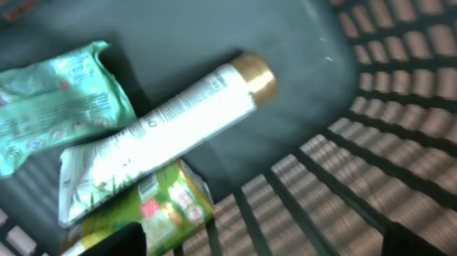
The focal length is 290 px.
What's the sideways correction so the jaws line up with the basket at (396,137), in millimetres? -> right by 113 mm
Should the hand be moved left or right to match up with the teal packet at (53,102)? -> left
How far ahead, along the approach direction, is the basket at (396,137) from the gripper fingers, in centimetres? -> 14.2 cm
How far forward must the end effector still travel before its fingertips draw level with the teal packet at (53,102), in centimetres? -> 15.7 cm
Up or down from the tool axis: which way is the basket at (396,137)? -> down
